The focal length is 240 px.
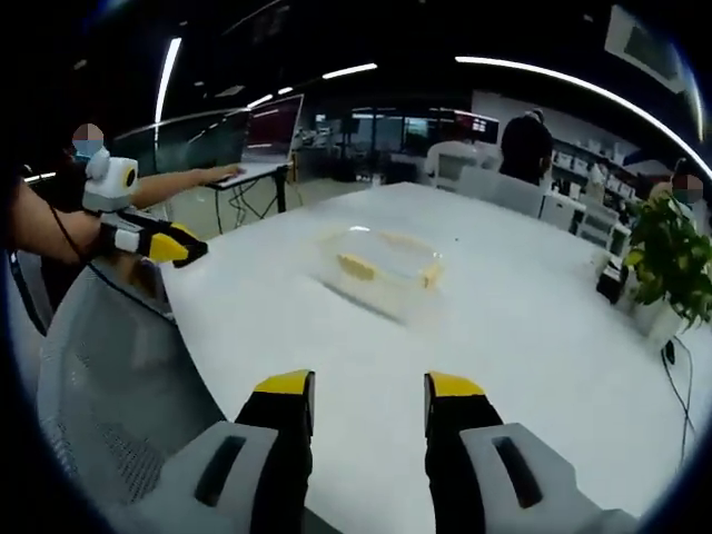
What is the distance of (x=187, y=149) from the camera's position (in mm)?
3526

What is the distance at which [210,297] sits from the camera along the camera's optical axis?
334mm

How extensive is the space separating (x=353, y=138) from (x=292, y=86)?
2151 mm

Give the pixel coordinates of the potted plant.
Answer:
[671,266]

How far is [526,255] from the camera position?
520 millimetres

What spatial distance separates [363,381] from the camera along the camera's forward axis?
23.4 centimetres

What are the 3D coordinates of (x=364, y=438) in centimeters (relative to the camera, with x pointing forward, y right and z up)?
(17.7, -0.2, -15.5)

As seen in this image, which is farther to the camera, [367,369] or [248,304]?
[248,304]

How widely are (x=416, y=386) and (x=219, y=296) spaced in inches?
13.01

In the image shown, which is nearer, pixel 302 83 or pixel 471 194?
pixel 471 194

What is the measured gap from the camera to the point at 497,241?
22.75 inches

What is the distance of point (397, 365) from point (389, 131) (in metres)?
5.22

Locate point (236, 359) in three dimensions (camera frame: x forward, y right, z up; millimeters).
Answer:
(241, -158, -109)

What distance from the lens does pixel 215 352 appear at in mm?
245

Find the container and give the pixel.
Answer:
[384, 265]

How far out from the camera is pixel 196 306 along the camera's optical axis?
0.31m

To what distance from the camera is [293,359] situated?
0.25 meters

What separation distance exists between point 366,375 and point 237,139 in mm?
5921

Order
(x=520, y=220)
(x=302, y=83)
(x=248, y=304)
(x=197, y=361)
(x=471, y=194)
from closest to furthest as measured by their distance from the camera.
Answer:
1. (x=197, y=361)
2. (x=248, y=304)
3. (x=520, y=220)
4. (x=471, y=194)
5. (x=302, y=83)
